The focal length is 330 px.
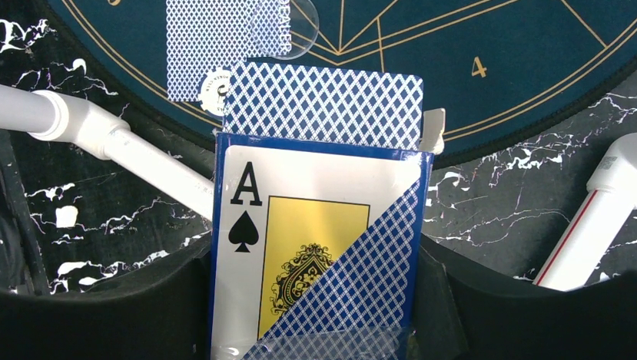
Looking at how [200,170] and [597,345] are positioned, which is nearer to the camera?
[597,345]

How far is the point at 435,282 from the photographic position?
8.6 centimetres

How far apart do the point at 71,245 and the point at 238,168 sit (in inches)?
10.19

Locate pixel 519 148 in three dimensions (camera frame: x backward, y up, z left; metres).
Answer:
(-0.250, 0.024, -0.152)

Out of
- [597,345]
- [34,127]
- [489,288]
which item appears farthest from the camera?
[34,127]

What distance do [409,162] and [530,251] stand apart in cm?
21.3

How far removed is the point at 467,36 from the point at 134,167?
26.2cm

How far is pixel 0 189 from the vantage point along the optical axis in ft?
0.922

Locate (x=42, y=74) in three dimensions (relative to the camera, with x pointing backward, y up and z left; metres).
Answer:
(-0.269, 0.086, 0.225)

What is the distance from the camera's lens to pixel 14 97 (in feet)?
0.629

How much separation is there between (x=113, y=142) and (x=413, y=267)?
232 millimetres

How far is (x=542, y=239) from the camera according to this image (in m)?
0.252

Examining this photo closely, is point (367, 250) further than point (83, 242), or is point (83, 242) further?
point (83, 242)

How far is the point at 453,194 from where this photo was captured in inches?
10.01

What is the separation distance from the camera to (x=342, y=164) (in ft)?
0.330

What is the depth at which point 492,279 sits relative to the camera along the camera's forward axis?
7.8cm

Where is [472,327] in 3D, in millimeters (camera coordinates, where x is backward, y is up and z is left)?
(-66, -30, -31)

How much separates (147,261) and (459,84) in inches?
11.09

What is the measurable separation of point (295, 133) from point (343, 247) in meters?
0.038

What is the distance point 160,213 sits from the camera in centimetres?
26.9

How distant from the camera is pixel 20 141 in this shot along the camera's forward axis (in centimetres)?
27.4

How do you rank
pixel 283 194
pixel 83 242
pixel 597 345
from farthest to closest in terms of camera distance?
pixel 83 242 > pixel 283 194 > pixel 597 345

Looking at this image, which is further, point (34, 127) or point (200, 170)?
point (200, 170)
